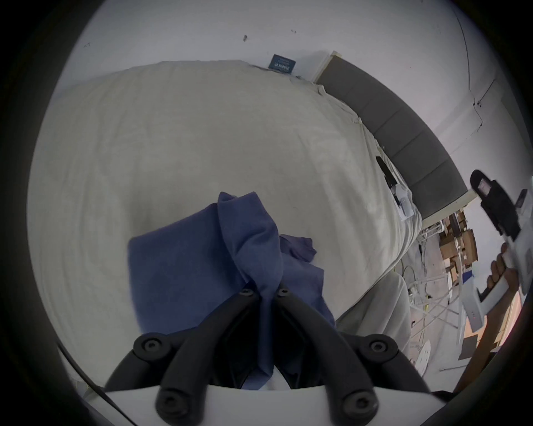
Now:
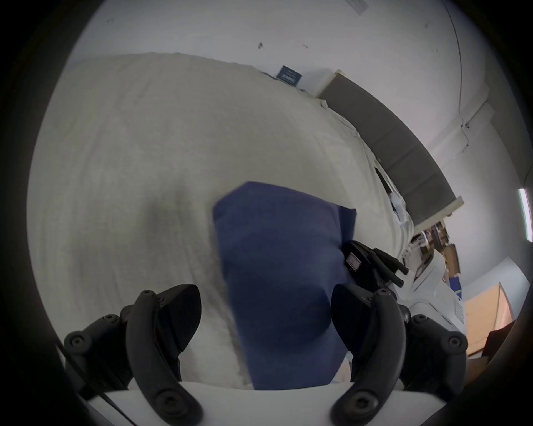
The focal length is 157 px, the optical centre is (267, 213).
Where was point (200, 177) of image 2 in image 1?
[162, 215]
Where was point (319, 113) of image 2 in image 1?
[313, 102]
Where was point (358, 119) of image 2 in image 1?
[359, 104]
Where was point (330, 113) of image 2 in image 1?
[327, 99]
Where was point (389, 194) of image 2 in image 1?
[393, 186]
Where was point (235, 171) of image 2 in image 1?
[193, 203]
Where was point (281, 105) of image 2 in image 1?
[262, 104]
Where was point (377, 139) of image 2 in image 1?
[380, 124]
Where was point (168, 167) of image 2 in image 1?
[138, 210]
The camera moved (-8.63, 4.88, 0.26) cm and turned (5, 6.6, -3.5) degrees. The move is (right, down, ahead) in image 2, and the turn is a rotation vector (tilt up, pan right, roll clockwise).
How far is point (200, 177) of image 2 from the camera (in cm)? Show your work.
Match in image 1: (162, 215)
Lens distortion: too large to triangulate
Depth by eye ≈ 16.2 cm
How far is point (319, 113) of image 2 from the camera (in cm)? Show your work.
Match in image 1: (313, 102)
Lens distortion: too large to triangulate
Depth by eye ≈ 61.8 cm
